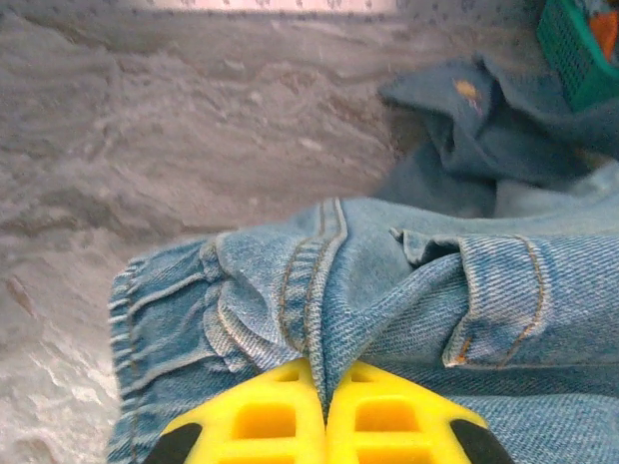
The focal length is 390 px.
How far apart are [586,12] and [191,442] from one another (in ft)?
2.246

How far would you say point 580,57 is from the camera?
0.532m

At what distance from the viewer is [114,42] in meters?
0.578

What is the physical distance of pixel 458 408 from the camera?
0.065 m

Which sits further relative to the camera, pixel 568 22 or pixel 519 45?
pixel 519 45

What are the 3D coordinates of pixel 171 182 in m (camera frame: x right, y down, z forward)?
(-0.168, -0.061, 0.479)

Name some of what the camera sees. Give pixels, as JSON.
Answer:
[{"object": "elastic cuff", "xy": [172, 323]}]

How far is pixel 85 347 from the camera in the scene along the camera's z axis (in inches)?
15.19

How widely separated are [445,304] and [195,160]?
45.1cm

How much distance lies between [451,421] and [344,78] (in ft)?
1.917

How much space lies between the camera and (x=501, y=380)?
0.357 ft

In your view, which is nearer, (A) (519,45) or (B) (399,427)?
(B) (399,427)

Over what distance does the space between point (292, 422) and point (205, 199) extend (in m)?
0.429

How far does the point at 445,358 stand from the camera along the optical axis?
0.327 ft

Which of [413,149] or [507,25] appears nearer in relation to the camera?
[413,149]

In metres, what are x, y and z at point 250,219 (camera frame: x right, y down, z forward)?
(-0.070, -0.015, 0.464)

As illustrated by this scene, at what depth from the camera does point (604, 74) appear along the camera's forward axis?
0.489 meters

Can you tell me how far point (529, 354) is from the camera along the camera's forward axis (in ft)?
0.320
